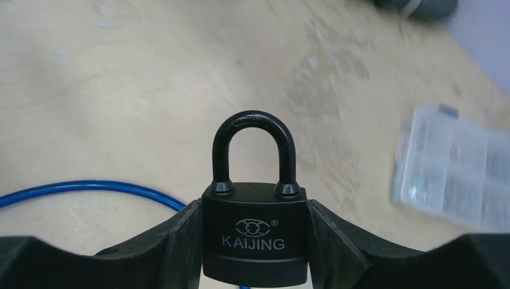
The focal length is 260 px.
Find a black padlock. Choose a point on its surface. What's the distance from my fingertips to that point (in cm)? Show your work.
Where the fingertips would meet: at (255, 212), depth ≈ 14.6 cm
Black padlock: at (255, 214), depth ≈ 12.2 cm
Forward = object depth − fingertip depth = 12.2 − 14.6 = -2.4 cm
Right of the fingertips ≈ 0.1 cm
Down from the fingertips ≈ -0.5 cm
Straight-line distance = √(forward² + right² + down²) = √((-2.4)² + 0.1² + (-0.5)²) = 2.5 cm
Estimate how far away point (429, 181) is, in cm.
32.5
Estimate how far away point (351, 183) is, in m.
0.348
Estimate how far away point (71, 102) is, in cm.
32.2
